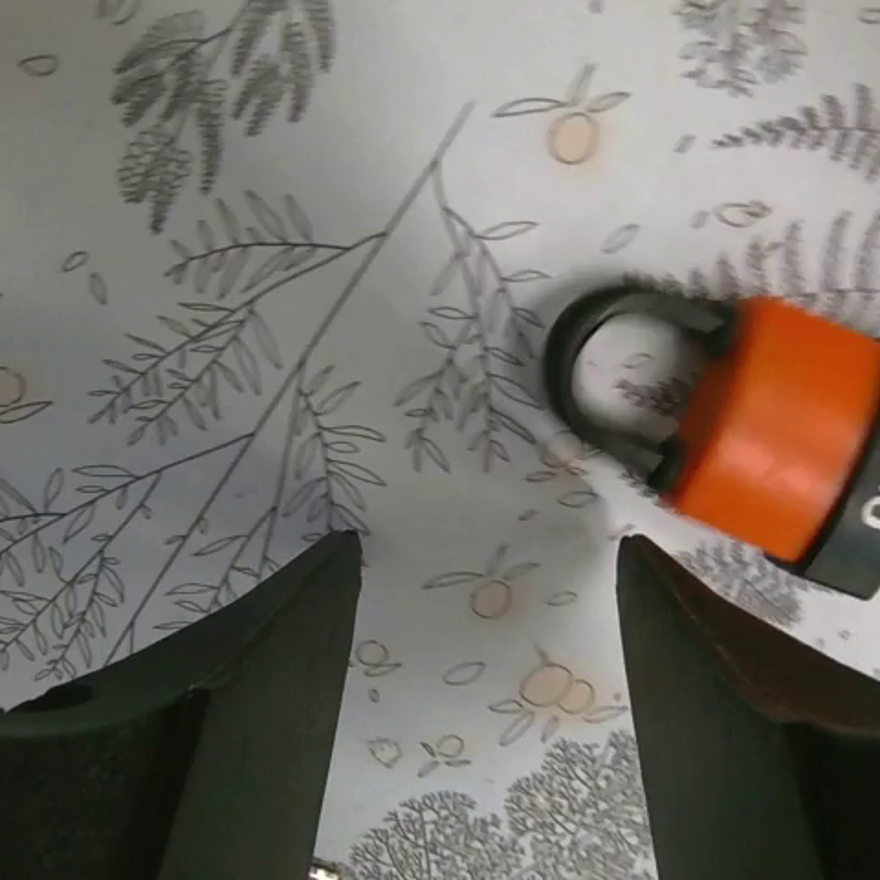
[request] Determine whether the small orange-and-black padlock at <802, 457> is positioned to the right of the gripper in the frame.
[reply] Yep
